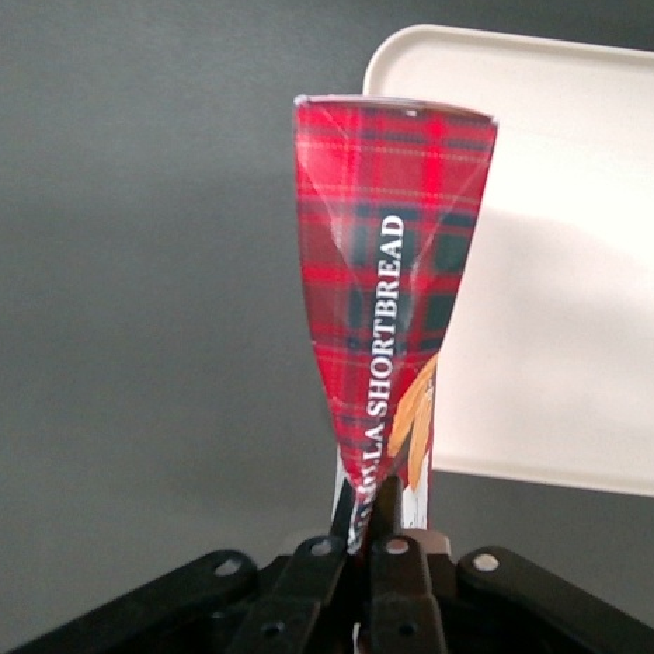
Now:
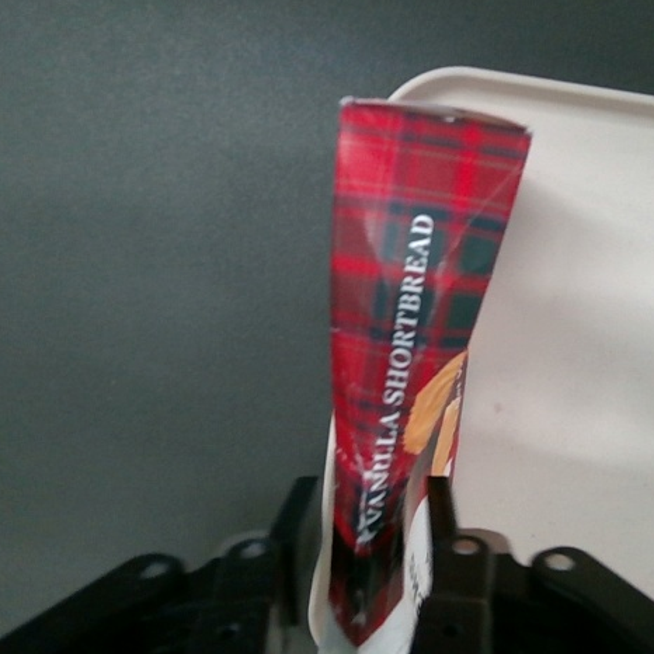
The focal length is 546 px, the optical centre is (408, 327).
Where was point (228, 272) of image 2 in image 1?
[274, 174]
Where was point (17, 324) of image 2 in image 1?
[132, 215]
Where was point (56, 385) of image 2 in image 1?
[158, 258]
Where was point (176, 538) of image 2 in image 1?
[241, 366]
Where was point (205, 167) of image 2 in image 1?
[258, 101]
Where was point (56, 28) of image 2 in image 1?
[157, 8]
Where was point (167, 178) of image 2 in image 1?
[232, 109]
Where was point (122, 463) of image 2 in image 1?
[204, 313]
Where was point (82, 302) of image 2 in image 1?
[175, 198]
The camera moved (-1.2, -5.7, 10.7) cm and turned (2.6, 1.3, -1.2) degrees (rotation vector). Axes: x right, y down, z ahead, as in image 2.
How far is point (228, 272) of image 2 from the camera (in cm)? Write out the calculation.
Same point in image 1: (274, 174)
Lens distortion: small
With the camera's turn undone = (274, 174) rotated by (-2.6, -1.3, 1.2) degrees = (265, 197)
Parallax in y = 197 - 272 = -75 px
Pixels from centre = 197 - 327 = -130 px
Depth = (focal length * move down - pixels from centre * move ahead) / parallax = (546 * (-5.7) - (-130) * 10.7) / (-75) = (-3112.2 - (-1391)) / (-75) = -1721.2 / (-75) = 22.9 cm
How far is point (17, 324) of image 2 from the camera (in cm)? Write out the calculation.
Same point in image 1: (132, 215)
Lens distortion: small
With the camera's turn undone = (132, 215) rotated by (-2.6, -1.3, 1.2) degrees = (121, 234)
Parallax in x = 121 - 17 = 104 px
Pixels from centre = 121 - 408 = -287 px
Depth = (focal length * move right - pixels from centre * move ahead) / parallax = (546 * (-1.2) - (-287) * 10.7) / 104 = (-655.2 - (-3070.9)) / 104 = 2415.7 / 104 = 23.2 cm
